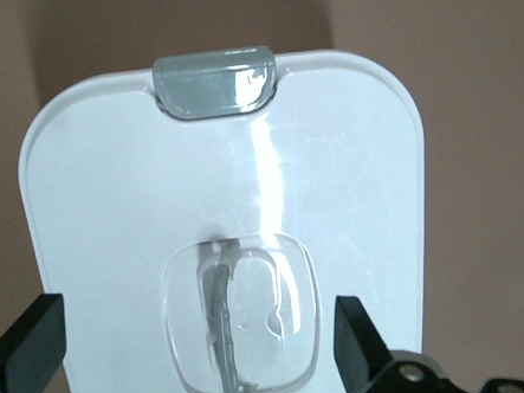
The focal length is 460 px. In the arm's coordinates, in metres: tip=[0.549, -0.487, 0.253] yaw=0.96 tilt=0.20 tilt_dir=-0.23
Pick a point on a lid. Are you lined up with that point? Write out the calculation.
Lid: pixel (199, 243)
Where the gripper would land: (196, 205)
Gap right in the image ~ 0.001 m
Gap up in the image ~ -0.024 m
Image right, in the arm's axes = (cos(yaw), sin(yaw)) = (cos(0.96), sin(0.96)) = (0.574, 0.819)
Image up, in the arm's axes = (-sin(yaw), cos(yaw)) = (-0.819, 0.574)
Move = gap right * image right + gap up * image up = 0.001 * (0.574, 0.819) + (-0.024) * (-0.819, 0.574) = (0.020, -0.013) m
Target = tip + move = (0.549, -0.487) + (0.020, -0.013) = (0.569, -0.500) m
Distance to move = sqrt(0.020**2 + (-0.013)**2) = 0.024 m
Lined up (within 0.02 m)? 0.024 >= 0.02, so no
